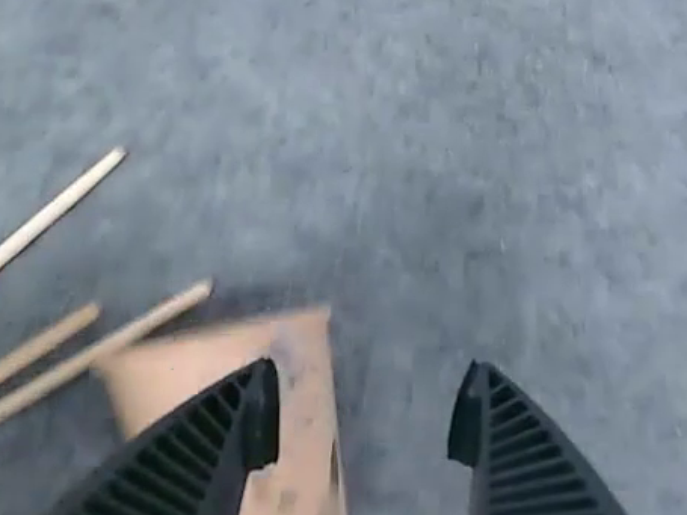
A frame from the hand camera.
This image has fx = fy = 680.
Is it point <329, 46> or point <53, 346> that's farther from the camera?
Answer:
Point <329, 46>
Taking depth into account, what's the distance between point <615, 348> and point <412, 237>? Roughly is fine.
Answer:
~10 cm
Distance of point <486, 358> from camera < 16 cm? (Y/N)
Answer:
N
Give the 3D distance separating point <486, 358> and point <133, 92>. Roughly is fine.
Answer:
~18 cm
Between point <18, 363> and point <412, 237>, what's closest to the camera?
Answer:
Point <18, 363>
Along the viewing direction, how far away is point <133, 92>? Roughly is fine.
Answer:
~26 cm
